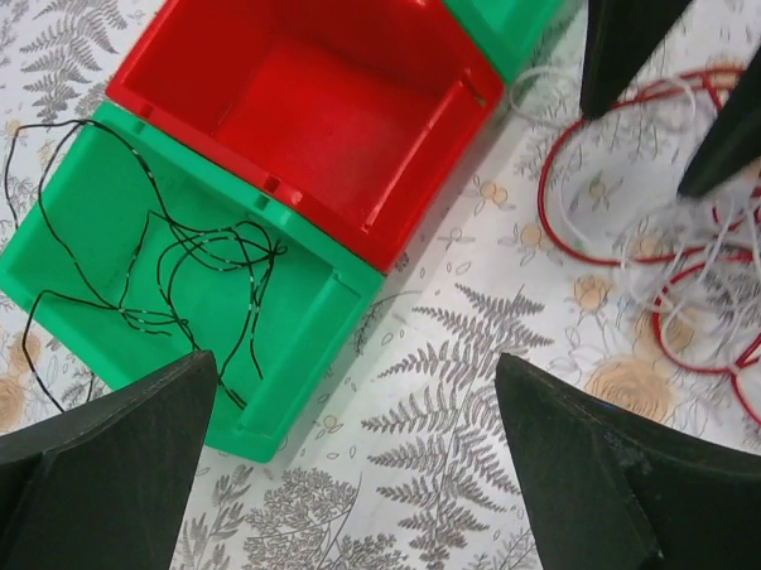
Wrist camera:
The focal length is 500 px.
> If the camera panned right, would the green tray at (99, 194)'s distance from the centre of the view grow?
yes
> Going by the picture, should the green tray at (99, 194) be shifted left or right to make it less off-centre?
right
